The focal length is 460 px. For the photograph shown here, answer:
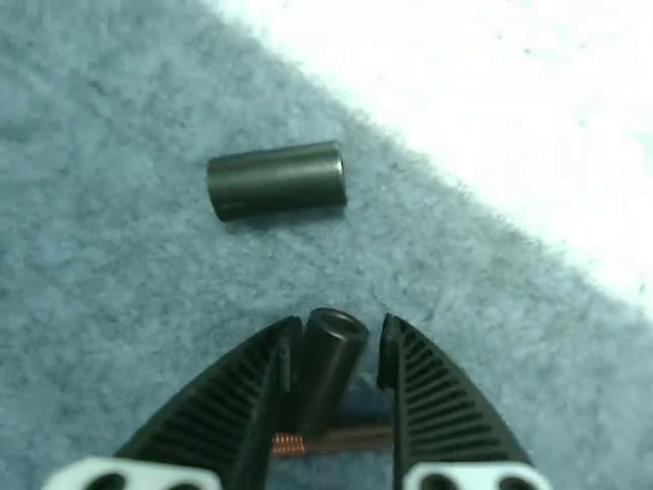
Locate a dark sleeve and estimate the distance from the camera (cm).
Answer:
(330, 356), 11.9 cm

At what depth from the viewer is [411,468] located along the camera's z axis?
77 millimetres

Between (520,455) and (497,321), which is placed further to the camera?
(497,321)

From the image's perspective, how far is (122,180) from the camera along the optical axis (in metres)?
0.133

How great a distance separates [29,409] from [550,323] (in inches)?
6.69

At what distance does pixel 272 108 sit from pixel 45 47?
0.064m

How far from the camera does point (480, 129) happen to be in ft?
0.413

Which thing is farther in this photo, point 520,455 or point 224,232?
point 224,232

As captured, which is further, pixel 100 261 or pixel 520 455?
pixel 100 261

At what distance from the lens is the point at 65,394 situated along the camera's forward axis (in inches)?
5.93

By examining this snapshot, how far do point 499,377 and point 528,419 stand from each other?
0.018m

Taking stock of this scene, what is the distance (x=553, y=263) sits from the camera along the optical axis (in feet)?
0.439

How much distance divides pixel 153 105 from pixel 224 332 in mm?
69

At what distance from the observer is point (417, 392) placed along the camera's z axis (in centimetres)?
9.6

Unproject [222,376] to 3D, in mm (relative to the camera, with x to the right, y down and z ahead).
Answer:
(-25, 28, 99)

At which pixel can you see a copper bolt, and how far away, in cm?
(328, 441), 14.2 cm

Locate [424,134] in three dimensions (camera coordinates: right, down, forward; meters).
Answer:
(0.024, -0.031, 0.127)

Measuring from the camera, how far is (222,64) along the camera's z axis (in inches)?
4.90

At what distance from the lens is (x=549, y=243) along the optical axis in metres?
0.132
